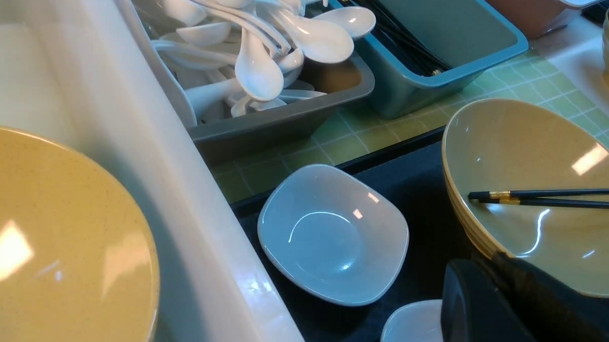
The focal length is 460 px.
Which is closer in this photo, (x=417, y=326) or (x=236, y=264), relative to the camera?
(x=236, y=264)

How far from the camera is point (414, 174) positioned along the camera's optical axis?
51.1cm

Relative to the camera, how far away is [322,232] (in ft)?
1.416

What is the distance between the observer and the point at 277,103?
1.351 ft

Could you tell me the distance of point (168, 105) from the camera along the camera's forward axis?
12.18 inches

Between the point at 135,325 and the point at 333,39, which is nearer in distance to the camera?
the point at 135,325

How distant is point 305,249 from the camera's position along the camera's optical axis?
0.416 meters

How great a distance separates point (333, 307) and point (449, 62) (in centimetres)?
43.7

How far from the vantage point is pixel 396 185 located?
49.4 centimetres

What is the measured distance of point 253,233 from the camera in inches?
16.34

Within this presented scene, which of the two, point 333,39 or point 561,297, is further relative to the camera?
point 333,39

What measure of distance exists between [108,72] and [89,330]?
0.173m

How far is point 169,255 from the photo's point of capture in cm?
30.5

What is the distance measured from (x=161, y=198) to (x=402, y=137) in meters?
0.336

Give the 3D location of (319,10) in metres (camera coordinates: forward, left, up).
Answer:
(0.501, -0.017, 0.174)

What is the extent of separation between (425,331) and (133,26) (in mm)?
350

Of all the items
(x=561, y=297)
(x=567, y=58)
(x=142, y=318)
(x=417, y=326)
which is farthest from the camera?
(x=567, y=58)

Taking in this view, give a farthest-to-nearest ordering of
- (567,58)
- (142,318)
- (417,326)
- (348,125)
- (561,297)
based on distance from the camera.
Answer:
(567,58) > (348,125) > (417,326) > (142,318) > (561,297)

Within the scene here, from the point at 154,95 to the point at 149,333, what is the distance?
0.152 metres

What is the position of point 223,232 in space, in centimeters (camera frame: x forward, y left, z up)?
(26.2, 4.6, -3.5)

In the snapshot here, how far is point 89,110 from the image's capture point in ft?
1.283

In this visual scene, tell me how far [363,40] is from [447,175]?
185 mm

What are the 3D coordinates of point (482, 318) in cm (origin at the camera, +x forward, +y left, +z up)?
(8.9, -3.5, -2.9)
